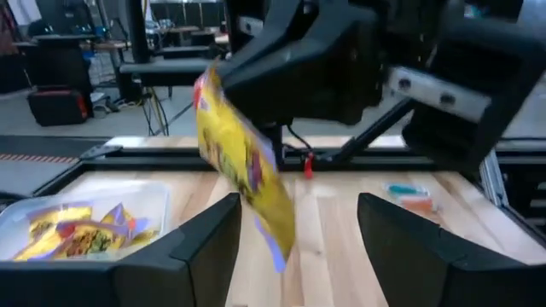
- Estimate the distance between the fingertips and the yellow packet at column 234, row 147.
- 3.7 centimeters
